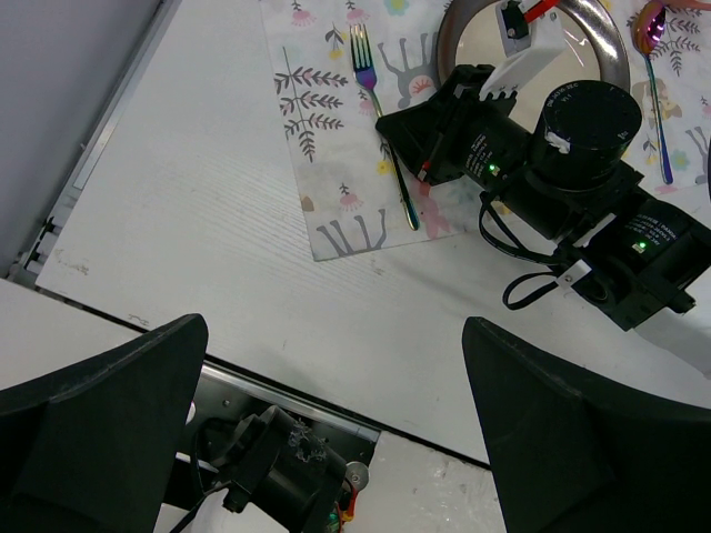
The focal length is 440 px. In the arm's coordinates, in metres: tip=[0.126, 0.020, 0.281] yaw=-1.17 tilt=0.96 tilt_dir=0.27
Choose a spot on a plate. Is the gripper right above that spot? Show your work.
Plate: pixel (468, 39)
Spot straight below the gripper: (296, 307)
Gap right in the picture ≈ 0.179 m
Gap up in the picture ≈ 0.286 m
Picture right, in the arm's axes = (cos(yaw), sin(yaw)) = (cos(-1.17), sin(-1.17)) = (0.390, -0.921)
Picture up, in the arm's axes = (-sin(yaw), cos(yaw)) = (0.921, 0.390)
Move = gap right × picture right + gap up × picture up = 0.179 × (0.390, -0.921) + 0.286 × (0.921, 0.390) = (0.333, -0.053) m
Goal = tip + move = (0.126, 0.020) + (0.333, -0.053) = (0.459, -0.033) m
Length of the move = √(0.333² + (-0.053)²) = 0.337 m
Lined up (within 0.02 m)? 0.337 ≥ 0.02, so no
